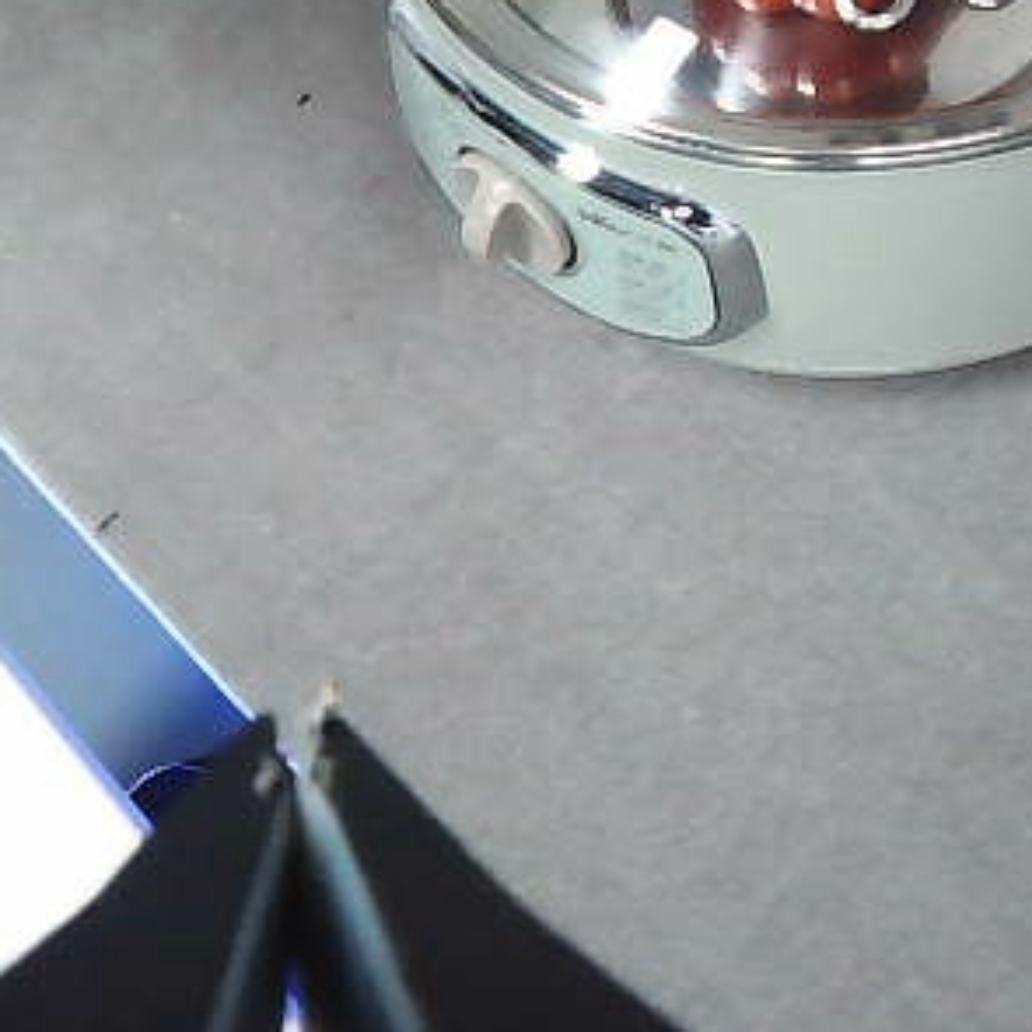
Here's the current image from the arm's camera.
What's the as-the-crow-flies distance from the knob at (x=516, y=225) to the pot at (x=942, y=190)? Tell me briefly.
=> 4 inches
Tell me how far into the scene the knob at (x=516, y=225) sits, measured from the camera. Tell me briefly.
=> Somewhere near 15 inches.
Tell me how far into the scene the pot at (x=942, y=190) sits, measured from the camera. Tell me briefly.
=> I'd estimate 13 inches.
Determine whether the knob at (x=516, y=225) is wider than 0.7 inches.
=> yes
